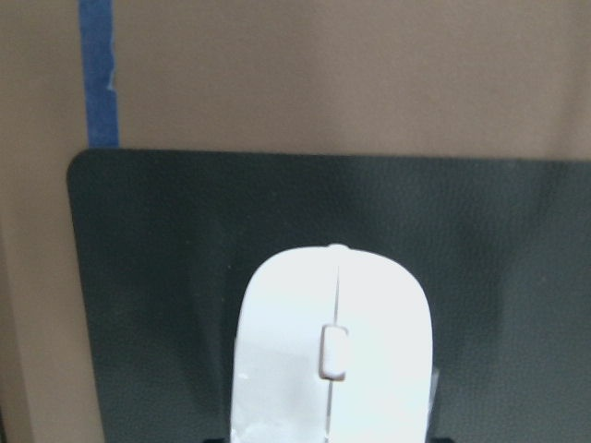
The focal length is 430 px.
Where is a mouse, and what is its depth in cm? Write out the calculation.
Pixel: (333, 345)
Opposite edges: (235, 343), (431, 343)
Apparent size = 431 - 235 = 196 px
Physical size ≈ 5.3 cm
Distance = focal length × physical size / apparent size = 430 × 5.3 / 196 = 11.6 cm
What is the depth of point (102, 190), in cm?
13.7
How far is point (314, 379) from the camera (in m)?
0.11
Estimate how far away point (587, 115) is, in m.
0.12
